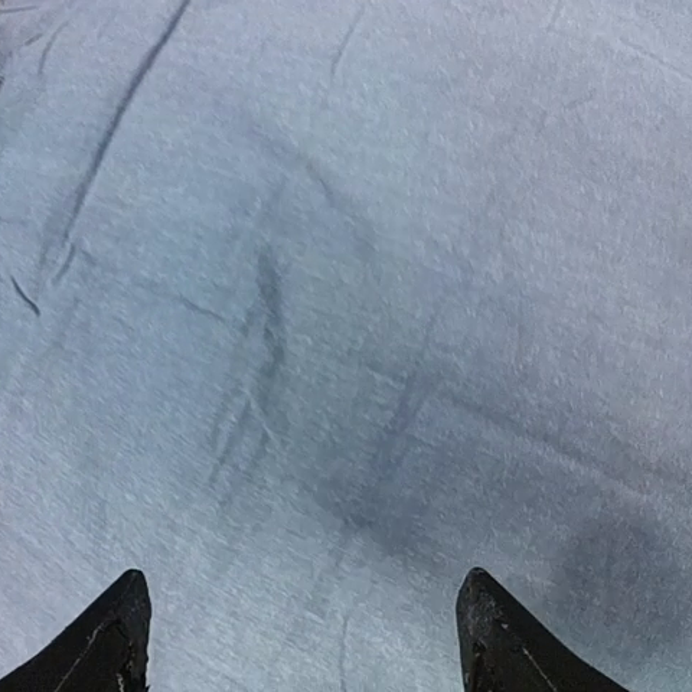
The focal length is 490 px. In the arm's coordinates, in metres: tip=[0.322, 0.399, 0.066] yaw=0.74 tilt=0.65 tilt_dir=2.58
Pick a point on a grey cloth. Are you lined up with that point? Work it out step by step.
Grey cloth: at (326, 306)
Where the gripper would land if it went straight down: (338, 544)
Offset right in the image ≈ -0.002 m
Offset up in the image ≈ 0.075 m
Image right, in the arm's axes = (cos(yaw), sin(yaw)) = (cos(0.74), sin(0.74)) = (0.738, 0.674)
Image up, in the arm's axes = (-sin(yaw), cos(yaw)) = (-0.674, 0.738)
Move = offset right · image right + offset up · image up = -0.002 · (0.738, 0.674) + 0.075 · (-0.674, 0.738) = (-0.052, 0.054) m
Target = tip + move = (0.322, 0.399) + (-0.052, 0.054) = (0.270, 0.453) m
Distance to move = √((-0.052)² + 0.054²) = 0.075 m
Lined up (within 0.02 m)? 0.075 ≥ 0.02, so no
